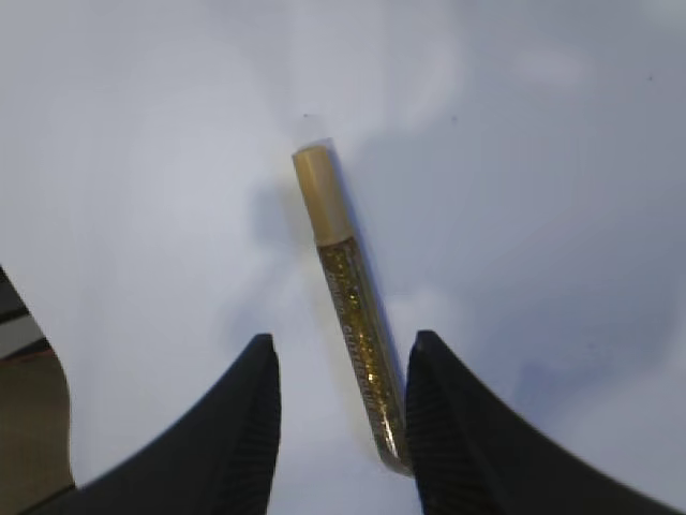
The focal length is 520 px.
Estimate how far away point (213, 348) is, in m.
0.198
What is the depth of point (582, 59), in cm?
17.0
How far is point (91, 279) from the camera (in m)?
0.192
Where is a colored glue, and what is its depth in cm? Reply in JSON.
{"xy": [354, 311], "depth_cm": 18.1}
